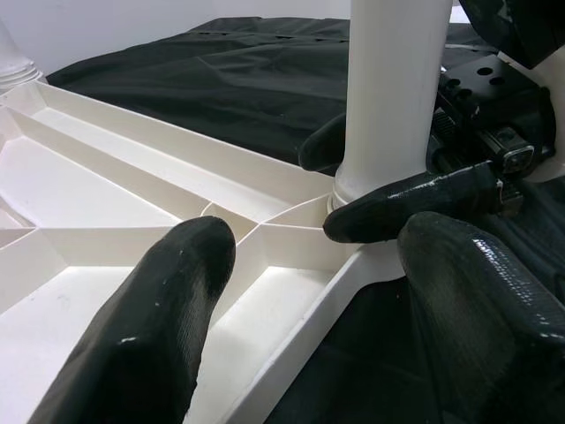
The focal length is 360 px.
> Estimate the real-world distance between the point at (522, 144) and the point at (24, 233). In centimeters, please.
About 24.4 cm apart.
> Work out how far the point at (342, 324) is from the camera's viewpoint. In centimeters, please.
About 15.4 cm from the camera.
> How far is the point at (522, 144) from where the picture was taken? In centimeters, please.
Around 13.4 cm.
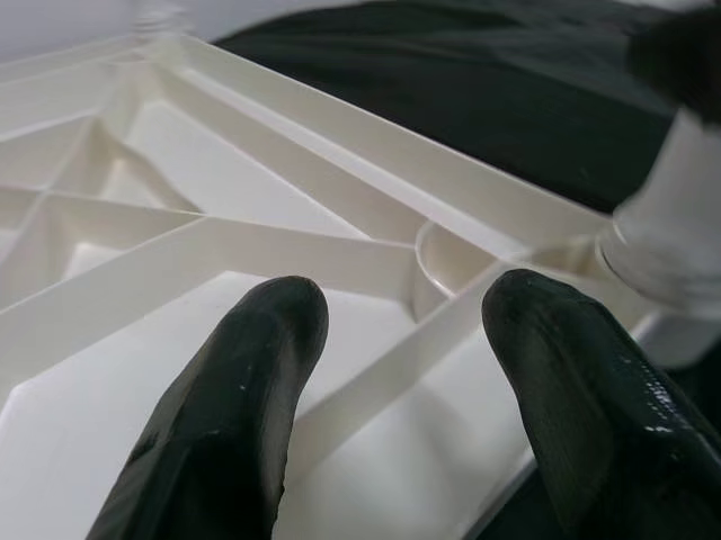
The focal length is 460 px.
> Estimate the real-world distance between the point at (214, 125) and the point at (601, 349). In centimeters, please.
About 30.1 cm apart.
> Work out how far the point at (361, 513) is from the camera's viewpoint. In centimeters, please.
About 12.4 cm from the camera.
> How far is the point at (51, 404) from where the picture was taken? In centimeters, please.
Around 15.5 cm.
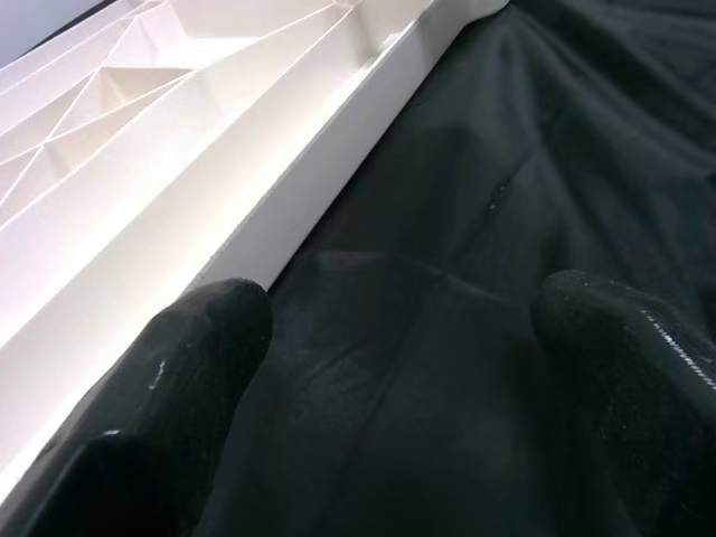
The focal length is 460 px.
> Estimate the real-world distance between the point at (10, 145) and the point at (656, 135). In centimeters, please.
About 24.2 cm apart.
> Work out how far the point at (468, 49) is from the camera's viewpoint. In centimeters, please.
About 19.5 cm from the camera.
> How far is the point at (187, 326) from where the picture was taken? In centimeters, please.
Around 6.9 cm.
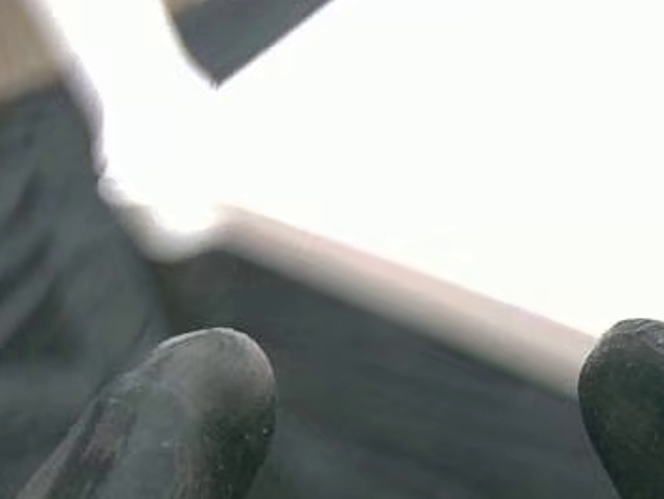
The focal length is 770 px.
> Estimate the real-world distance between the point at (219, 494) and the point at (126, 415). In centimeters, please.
About 1.3 cm apart.
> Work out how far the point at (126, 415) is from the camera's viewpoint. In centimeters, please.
About 7.0 cm from the camera.
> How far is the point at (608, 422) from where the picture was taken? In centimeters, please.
Around 9.0 cm.
